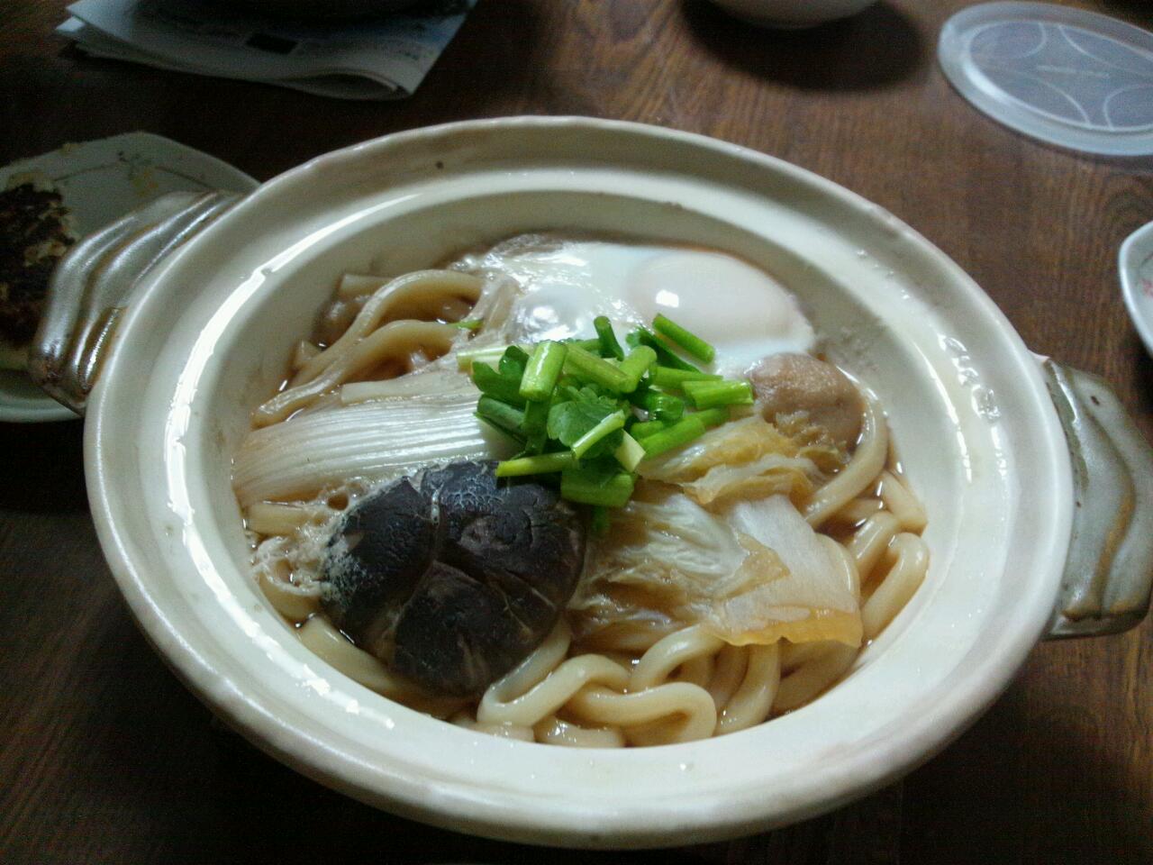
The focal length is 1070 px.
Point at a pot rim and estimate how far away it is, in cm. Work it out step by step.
Pixel: (569, 815)
Endpoints: (106, 552), (1033, 642)
Apparent size = sqrt((1033 - 106)**2 + (642 - 552)**2) = 931 px
Actual size ~ 18.1 cm
Distance = focal length * actual size / apparent size = 1070 * 18.1 / 931 = 20.8 cm
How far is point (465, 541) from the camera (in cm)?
25.2
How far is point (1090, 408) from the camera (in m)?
0.275
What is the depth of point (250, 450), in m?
0.286
